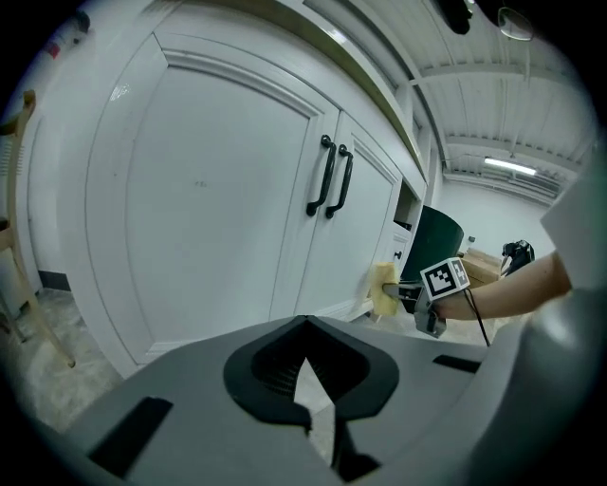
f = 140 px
**Next, the distance between the point at <412, 304> and the point at <210, 258>.
A. 23.5 centimetres
B. 41.0 centimetres**
B

**how far away is the point at <190, 257> from the camera in this shot
A. 13.6 centimetres
B. 6.6 centimetres
C. 3.2 centimetres**
A

**Between the point at <268, 249> and the point at <378, 118>, which is further from where the shot was taken?
A. the point at <378, 118>
B. the point at <268, 249>**
A

**Please determine whether the point at <388, 130> is closer to the camera than the point at <210, 258>.
A. Yes
B. No**
B

**Could you estimate how far the point at <214, 142> is from the camera?
A. 3.7 centimetres
B. 11.6 centimetres
C. 6.5 centimetres**
B

